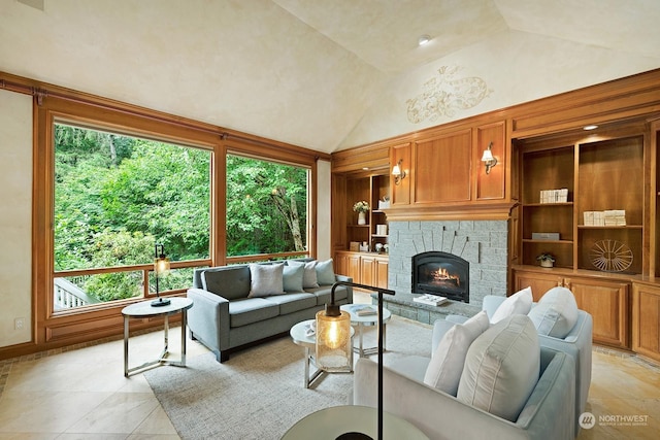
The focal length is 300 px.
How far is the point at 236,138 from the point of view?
4.86m

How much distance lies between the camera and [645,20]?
2402 millimetres

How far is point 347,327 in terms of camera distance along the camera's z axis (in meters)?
1.07

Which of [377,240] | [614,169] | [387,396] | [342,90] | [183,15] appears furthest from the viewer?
[377,240]

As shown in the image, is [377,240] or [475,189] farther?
[377,240]

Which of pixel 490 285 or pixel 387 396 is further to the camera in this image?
pixel 490 285

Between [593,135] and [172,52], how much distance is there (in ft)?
16.7

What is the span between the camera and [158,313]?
262 centimetres

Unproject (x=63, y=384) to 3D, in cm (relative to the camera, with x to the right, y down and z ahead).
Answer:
(-226, 140, 252)

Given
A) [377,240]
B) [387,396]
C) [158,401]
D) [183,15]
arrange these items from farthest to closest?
1. [377,240]
2. [183,15]
3. [158,401]
4. [387,396]

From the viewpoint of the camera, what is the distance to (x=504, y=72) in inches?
150

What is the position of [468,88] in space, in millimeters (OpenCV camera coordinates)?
(1925, -1832, 4121)

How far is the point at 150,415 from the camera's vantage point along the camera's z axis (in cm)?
212

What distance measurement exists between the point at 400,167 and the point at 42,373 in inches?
197

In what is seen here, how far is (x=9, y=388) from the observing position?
8.02 ft

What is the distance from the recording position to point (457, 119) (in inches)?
169

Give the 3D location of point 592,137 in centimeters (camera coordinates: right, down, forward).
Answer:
(321, -101, 363)

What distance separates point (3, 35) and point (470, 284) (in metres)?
5.81

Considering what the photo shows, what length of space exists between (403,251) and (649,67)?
3460 millimetres

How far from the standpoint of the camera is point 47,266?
3260 mm

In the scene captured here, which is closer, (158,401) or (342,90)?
(158,401)

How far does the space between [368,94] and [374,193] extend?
198cm

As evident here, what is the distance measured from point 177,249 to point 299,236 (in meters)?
2.25
